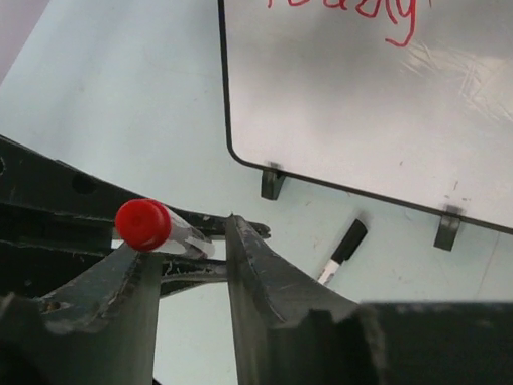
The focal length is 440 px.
If we moved the small whiteboard at (x=423, y=42) instead of the camera, which way sideways would it need to go to be horizontally centred in the photo?
Answer: left
gripper needs to line up with the word at (x=333, y=1) — move left or right?
Answer: right
If the word at (x=333, y=1) were picked up and set down at the red marker at (x=152, y=228), which way would it have moved across the image: left or right?
Answer: left
For moving the red marker at (x=152, y=228) to the word at (x=333, y=1), state the direction in the image: up or down.
Answer: up
Along the camera's depth axis, is the red marker at (x=152, y=228) farther or closer than the word at (x=333, y=1)?
Answer: closer
Along the camera's depth axis, is the small whiteboard at (x=423, y=42) closer or farther than the red marker at (x=152, y=228)?
Answer: farther
